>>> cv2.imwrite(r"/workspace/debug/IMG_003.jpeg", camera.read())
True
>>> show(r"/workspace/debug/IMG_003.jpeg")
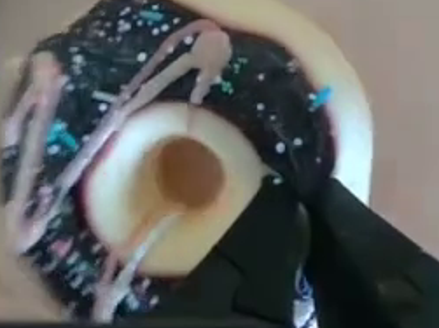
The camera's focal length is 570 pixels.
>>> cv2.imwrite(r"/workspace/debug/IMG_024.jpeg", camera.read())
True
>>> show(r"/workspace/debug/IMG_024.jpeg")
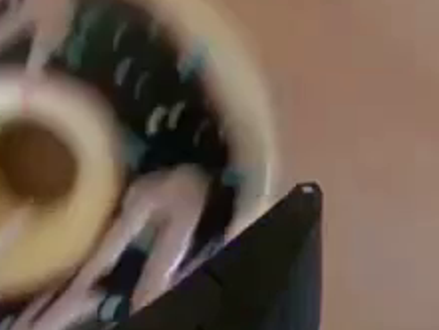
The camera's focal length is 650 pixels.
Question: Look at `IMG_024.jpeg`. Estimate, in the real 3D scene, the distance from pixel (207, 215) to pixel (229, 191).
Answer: approximately 0.5 cm

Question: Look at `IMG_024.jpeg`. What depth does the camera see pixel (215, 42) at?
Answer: approximately 10.9 cm

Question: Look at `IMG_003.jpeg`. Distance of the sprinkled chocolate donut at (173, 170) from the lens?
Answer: approximately 11.9 cm

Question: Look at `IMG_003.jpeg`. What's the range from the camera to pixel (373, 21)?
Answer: approximately 13.8 cm

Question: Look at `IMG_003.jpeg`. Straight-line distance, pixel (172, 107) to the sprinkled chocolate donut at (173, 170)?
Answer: approximately 1.7 cm

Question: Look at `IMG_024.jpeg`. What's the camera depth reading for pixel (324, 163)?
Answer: approximately 13.2 cm

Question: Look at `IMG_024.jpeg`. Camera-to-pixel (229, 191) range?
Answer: approximately 10.6 cm

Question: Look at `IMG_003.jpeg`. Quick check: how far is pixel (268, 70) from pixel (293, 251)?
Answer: approximately 4.2 cm

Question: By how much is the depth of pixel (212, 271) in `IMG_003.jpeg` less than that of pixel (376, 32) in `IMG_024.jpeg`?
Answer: 5.7 cm

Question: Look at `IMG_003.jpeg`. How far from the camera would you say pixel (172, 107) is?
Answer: approximately 10.7 cm

